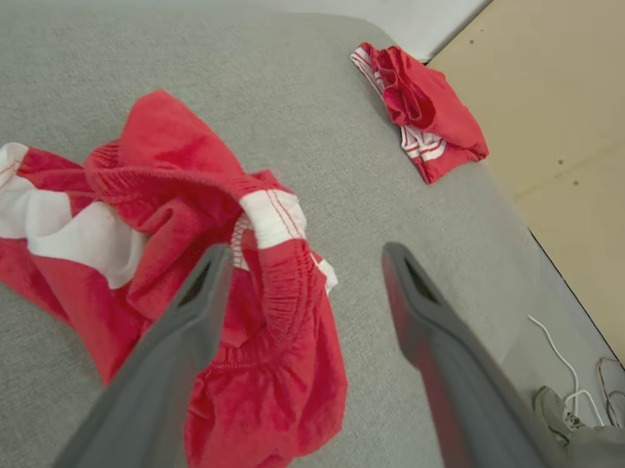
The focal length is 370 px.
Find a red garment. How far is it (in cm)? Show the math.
Position in the image: (445, 144)
Endpoints: (382, 49), (459, 165)
Apparent span = sqrt((459 - 382)^2 + (165 - 49)^2) = 139 px
True span: about 17.6 cm
Depth = focal length * true span / apparent span = 370 * 17.6 / 139 = 46.8 cm
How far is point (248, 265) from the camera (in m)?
0.148
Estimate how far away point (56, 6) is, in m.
0.274
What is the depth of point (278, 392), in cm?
15.9
